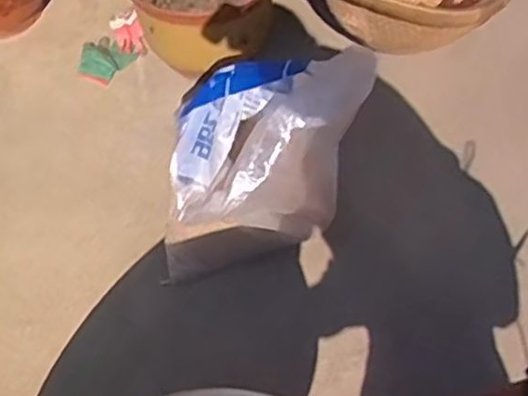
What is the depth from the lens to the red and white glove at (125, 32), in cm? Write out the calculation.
Edge pixels: (124, 12), (138, 55)
Real span across the view ≈ 11.5 cm
Apparent span = √((138 − 124)² + (55 − 12)²) = 45 px
Focal length ≈ 680 px
Depth = focal length × real span ÷ apparent span = 680 × 11.5 ÷ 45 = 173.8 cm
